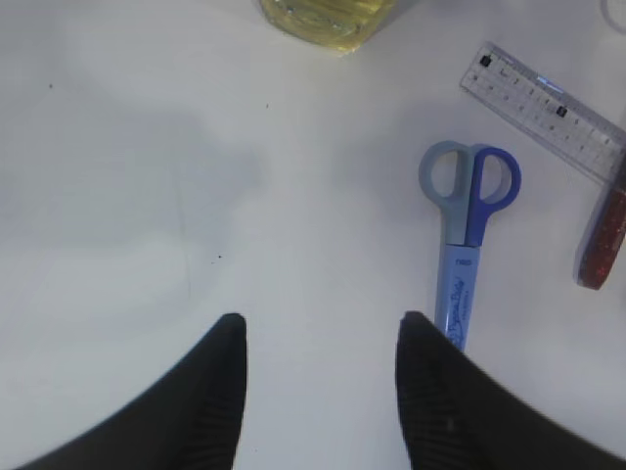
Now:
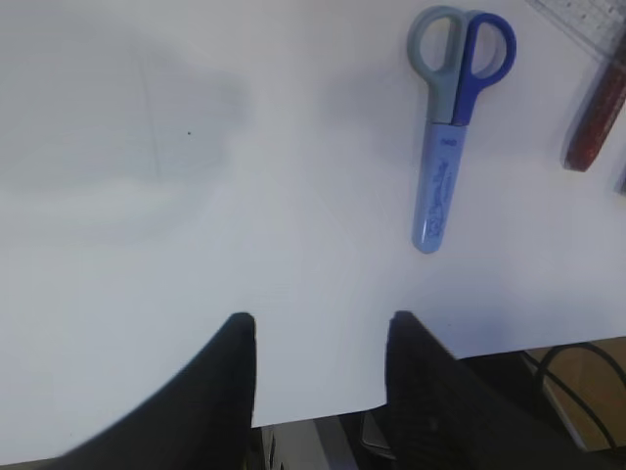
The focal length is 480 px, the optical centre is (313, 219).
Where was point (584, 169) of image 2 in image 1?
[597, 288]
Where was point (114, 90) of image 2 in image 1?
[155, 219]
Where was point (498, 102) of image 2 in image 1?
[508, 224]
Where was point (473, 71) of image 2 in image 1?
[482, 197]
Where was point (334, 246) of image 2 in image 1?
[355, 363]
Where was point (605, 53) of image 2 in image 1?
[606, 179]
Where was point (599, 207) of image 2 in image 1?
[616, 323]
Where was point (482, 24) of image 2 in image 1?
[488, 157]
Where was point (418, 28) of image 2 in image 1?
[429, 161]
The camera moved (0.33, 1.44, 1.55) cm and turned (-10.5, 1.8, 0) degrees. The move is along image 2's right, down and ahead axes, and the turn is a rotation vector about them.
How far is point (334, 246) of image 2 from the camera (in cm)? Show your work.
In image 1: (355, 363)
Lens distortion: small
Corrected for the turn = (355, 363) rotated by (10.5, -1.8, 0) degrees = (339, 271)
Shift in y = 271 - 246 = 25 px
Pixels from centre = 271 - 219 = 52 px
Depth = (focal length * move down - pixels from centre * move ahead) / shift = (480 * 1.44 - 52 * 1.55) / 25 = (691.2 - 80.6) / 25 = 610.6 / 25 = 24.4 cm
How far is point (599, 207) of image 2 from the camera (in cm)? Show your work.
In image 1: (616, 323)
Lens distortion: small
Corrected for the turn = (616, 323) rotated by (10.5, -1.8, 0) degrees = (589, 232)
Shift in y = 232 - 207 = 25 px
Pixels from centre = 232 - 219 = 13 px
Depth = (focal length * move down - pixels from centre * move ahead) / shift = (480 * 1.44 - 13 * 1.55) / 25 = (691.2 - 20.15) / 25 = 671.05 / 25 = 26.8 cm
